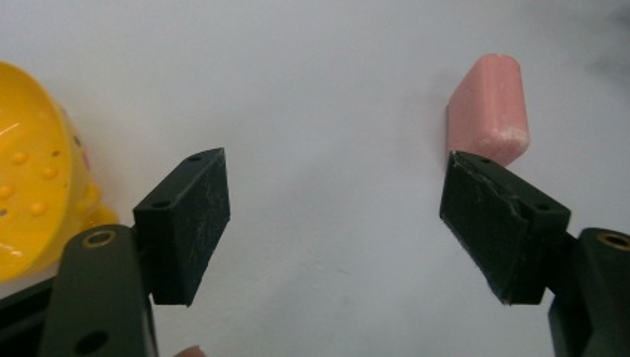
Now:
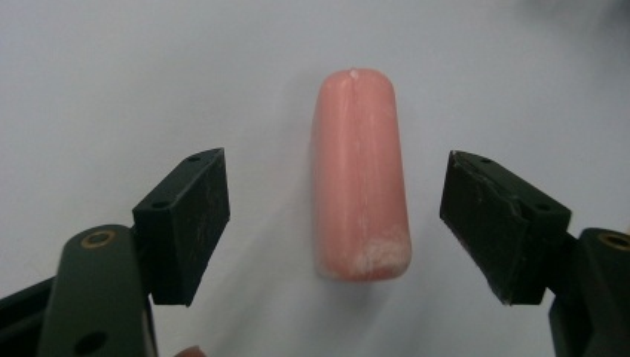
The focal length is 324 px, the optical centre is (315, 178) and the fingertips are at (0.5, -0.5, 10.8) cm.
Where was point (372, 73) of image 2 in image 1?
[509, 57]
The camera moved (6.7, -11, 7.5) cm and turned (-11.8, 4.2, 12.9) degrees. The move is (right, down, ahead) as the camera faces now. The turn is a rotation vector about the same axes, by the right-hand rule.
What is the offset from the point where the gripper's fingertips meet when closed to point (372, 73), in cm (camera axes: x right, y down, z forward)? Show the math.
Match in image 1: (509, 57)
Lens distortion: small
Corrected for the turn = (509, 57) rotated by (11.8, -4.2, -12.9) degrees = (457, -62)
Parallax in y = -62 − 73 = -135 px
Pixels from centre = -62 − 178 = -240 px
Depth = (focal length × move down − pixels from centre × move ahead) / parallax = (324 × (-11) − (-240) × 7.5) / (-135) = (-3564 − (-1800)) / (-135) = -1764 / (-135) = 13.1 cm
Right of the camera = (x − centre x) × depth / focal length = (372 − 315) × 13.1 / 324 = 2.3 cm
Down from the camera = (y − centre y) × depth / focal length = (73 − 178) × 13.1 / 324 = -4.2 cm
Offset = (right, down, depth) − fingertips = (2.3, -4.2, 13.1) − (0.5, -0.5, 10.8) = (1.8, -3.7, 2.3) cm
Is that point where the fingertips would close? no
